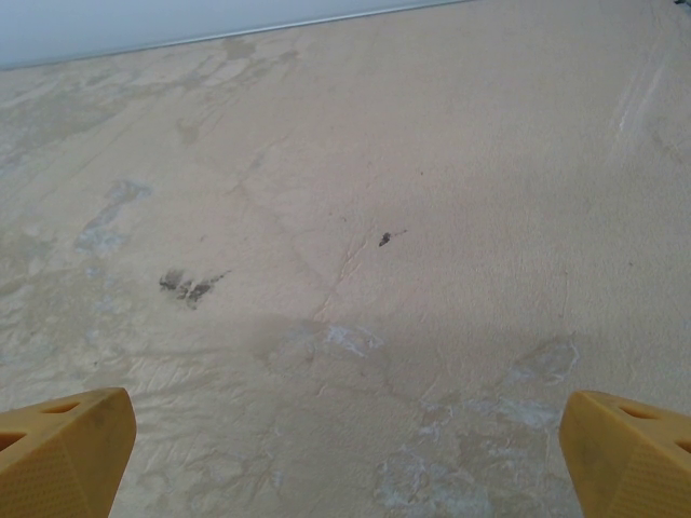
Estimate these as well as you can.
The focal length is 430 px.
Query: In this picture, how far from the camera is the surface at x=397, y=339 in mm?
Result: 174 mm
Query: the depth at the surface at x=552, y=359 in mm?
Result: 160 mm
Query: Which is farther away in this picture, the surface at x=408, y=258 or the surface at x=319, y=399?
Result: The surface at x=408, y=258
Query: how far between the surface at x=408, y=258 and the surface at x=272, y=409
[mm]
Result: 89 mm
Query: Camera-to-surface at x=390, y=360 range in mm?
Result: 169 mm
Query: Not the pixel distance, the real one: how far is the surface at x=168, y=355 from the surface at x=390, y=360 in mm?
Result: 96 mm
Query: quick q: the surface at x=272, y=409 under 80 mm from the cam?
Result: No
